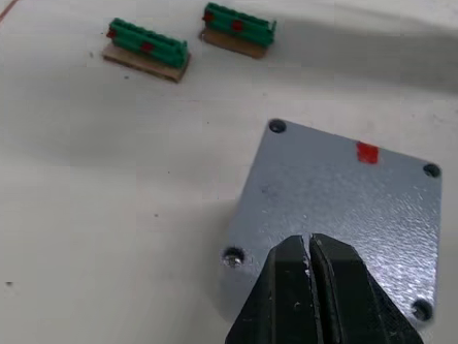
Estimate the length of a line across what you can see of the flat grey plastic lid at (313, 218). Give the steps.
Real size: about 7.6 cm
Edges: (236, 209), (438, 235)
Apparent size = sqrt((438 - 236)^2 + (235 - 209)^2) = 204 px
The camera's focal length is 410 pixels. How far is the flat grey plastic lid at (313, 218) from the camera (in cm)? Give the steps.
Depth = focal length * real size / apparent size = 410 * 7.6 / 204 = 15.3 cm
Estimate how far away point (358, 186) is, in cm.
15.8
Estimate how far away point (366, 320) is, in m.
0.065
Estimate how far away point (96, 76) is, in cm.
24.3
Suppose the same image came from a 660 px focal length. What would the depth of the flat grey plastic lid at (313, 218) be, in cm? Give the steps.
Depth = focal length * real size / apparent size = 660 * 7.6 / 204 = 24.6 cm
